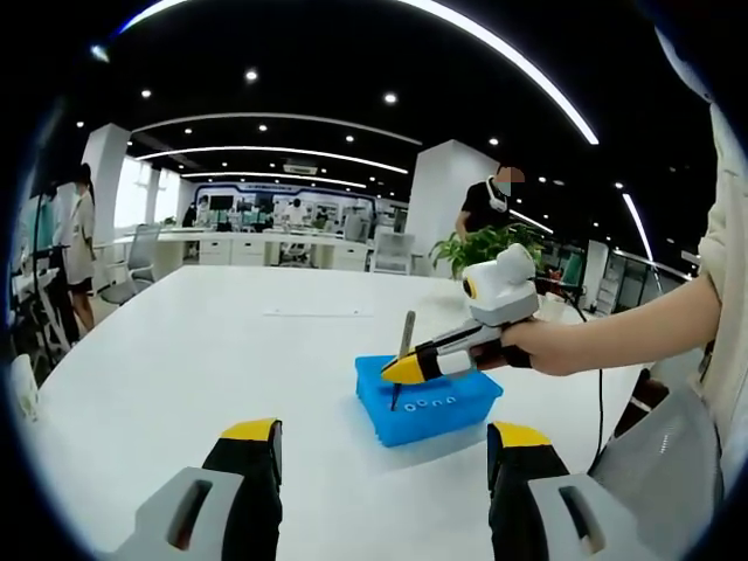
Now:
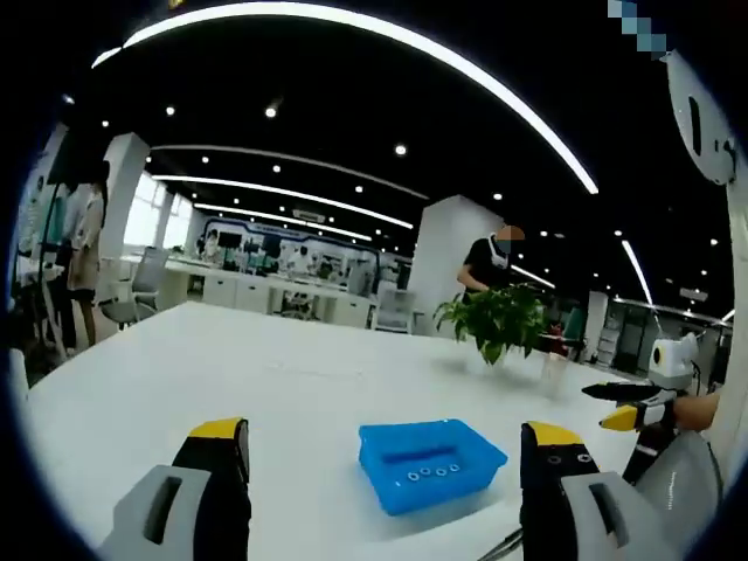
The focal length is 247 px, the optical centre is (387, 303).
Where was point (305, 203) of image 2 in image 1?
[296, 158]
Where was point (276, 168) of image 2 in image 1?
[262, 127]
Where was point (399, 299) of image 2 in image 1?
[396, 243]
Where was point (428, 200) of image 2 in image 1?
[421, 145]
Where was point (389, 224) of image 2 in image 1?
[383, 171]
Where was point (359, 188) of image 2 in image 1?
[350, 138]
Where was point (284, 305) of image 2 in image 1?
[281, 257]
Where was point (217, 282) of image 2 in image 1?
[212, 244]
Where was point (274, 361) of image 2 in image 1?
[272, 308]
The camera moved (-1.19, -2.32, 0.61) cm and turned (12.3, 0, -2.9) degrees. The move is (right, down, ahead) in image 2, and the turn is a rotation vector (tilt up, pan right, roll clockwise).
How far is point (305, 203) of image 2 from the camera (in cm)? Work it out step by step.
In image 1: (296, 158)
Lens distortion: too large to triangulate
Estimated depth ≈ 494.0 cm
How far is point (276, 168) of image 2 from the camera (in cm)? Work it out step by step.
In image 1: (262, 127)
Lens distortion: too large to triangulate
Estimated depth ≈ 361.4 cm
